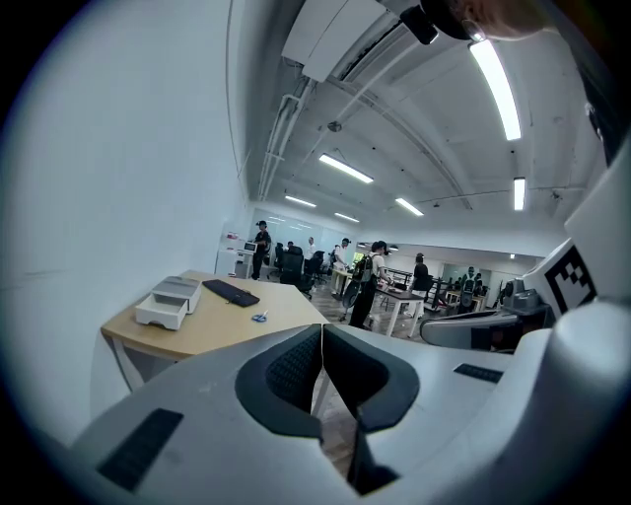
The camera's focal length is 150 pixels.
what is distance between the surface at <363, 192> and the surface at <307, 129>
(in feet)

The distance of the surface at <363, 192> from the surface at <307, 129> is about 10.1 ft.

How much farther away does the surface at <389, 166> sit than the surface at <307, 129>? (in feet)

The distance from the camera to the surface at <389, 166> exceeds that to the surface at <307, 129> by 2.0 ft.

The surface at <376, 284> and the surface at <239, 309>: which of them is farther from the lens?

Of the surface at <376, 284> and the surface at <239, 309>, the camera is farther from the surface at <376, 284>.

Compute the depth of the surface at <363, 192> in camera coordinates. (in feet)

The photo places the surface at <363, 192> at a depth of 16.4 ft.

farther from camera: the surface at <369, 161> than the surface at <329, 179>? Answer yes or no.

no

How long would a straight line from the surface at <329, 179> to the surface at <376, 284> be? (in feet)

A straight line from the surface at <329, 179> to the surface at <376, 284> would be 12.7 ft long.

